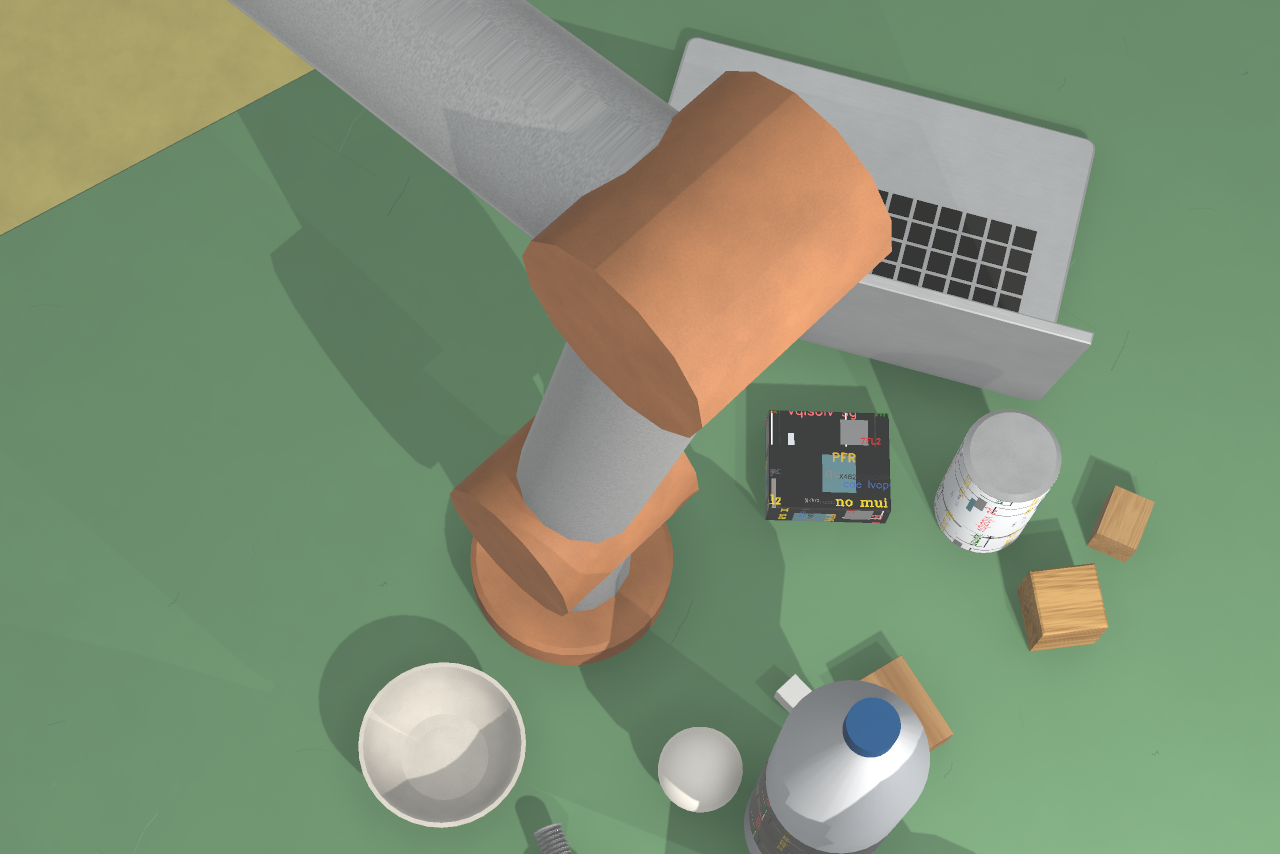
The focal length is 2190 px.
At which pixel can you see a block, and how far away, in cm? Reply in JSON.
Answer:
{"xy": [1120, 524], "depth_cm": 153.6}

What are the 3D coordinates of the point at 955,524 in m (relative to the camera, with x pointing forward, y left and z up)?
(1.526, -0.220, -0.068)

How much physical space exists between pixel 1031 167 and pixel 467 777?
62.1 cm

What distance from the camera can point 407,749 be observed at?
148.7 centimetres

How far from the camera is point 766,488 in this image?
5.109 feet

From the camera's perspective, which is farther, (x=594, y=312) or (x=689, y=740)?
(x=689, y=740)

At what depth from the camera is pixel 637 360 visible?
905mm

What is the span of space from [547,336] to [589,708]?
0.913 ft

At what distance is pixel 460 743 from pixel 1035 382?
1.547 feet

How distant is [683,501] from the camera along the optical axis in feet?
4.525

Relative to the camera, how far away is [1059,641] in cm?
151.5

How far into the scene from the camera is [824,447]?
1549 mm

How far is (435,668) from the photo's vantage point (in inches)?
57.74

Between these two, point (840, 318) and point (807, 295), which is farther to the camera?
point (840, 318)

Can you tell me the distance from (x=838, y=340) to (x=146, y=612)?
524 millimetres

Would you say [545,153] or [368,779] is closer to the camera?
[545,153]

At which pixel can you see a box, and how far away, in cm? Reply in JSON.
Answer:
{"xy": [827, 466], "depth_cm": 154.4}

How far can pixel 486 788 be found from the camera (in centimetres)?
147.3

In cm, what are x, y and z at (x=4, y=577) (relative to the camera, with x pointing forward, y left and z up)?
(152.1, 44.1, -10.4)
